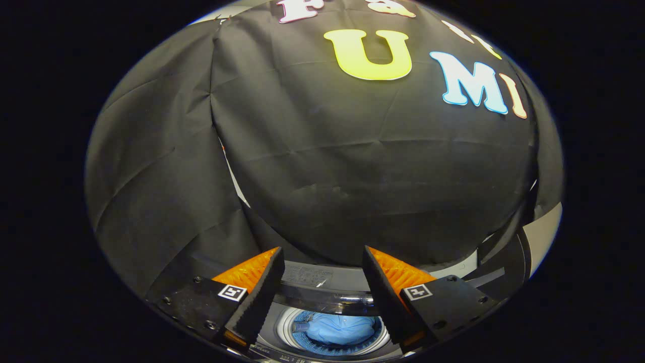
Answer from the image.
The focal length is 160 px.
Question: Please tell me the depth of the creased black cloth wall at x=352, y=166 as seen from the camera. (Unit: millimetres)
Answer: Maybe 645 mm.

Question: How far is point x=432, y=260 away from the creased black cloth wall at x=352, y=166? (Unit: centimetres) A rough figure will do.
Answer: I get 94 cm.

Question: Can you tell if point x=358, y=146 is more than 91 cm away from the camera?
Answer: no

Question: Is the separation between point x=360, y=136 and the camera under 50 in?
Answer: yes

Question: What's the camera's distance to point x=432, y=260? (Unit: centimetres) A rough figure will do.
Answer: 86 cm from the camera.

